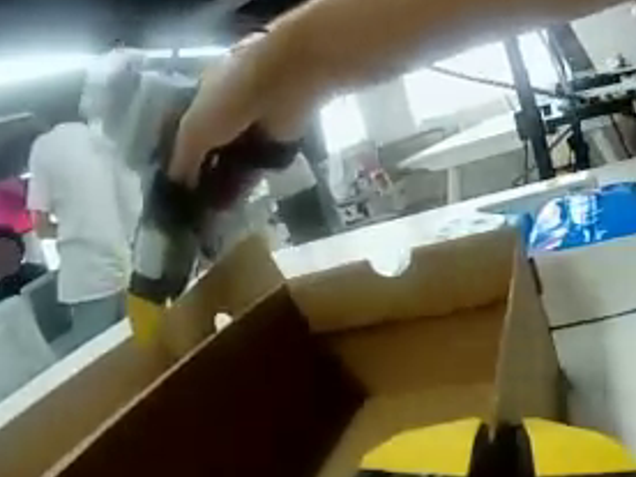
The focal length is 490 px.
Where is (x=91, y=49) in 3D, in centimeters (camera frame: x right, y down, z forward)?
(-224.6, -161.9, 399.7)

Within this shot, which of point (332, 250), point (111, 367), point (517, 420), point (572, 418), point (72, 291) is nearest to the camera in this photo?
point (517, 420)

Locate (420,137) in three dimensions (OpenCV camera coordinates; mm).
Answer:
(943, -950, 4467)

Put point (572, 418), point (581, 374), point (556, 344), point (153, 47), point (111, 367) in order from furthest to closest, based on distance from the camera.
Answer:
point (153, 47), point (111, 367), point (556, 344), point (581, 374), point (572, 418)

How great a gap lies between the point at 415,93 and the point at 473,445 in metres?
4.690

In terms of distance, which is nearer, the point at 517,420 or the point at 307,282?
the point at 517,420

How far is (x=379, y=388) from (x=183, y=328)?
0.511ft

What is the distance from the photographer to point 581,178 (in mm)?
679

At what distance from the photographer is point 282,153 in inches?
13.48

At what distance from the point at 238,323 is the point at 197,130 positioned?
12.2cm

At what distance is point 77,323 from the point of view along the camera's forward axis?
197.9cm

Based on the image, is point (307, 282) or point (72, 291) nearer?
point (307, 282)

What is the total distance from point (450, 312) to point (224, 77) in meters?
0.194

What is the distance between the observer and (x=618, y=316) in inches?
10.98

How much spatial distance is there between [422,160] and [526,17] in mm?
2219

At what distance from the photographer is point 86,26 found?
375.7 centimetres

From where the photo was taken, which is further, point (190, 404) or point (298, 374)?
point (298, 374)

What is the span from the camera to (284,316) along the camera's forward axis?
0.996 ft

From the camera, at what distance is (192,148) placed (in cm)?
31.0

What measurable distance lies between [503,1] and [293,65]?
12.1cm

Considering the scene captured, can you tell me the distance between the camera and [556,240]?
0.303 metres

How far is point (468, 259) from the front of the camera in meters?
0.253

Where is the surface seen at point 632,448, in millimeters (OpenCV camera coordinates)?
(131, 98, 171)
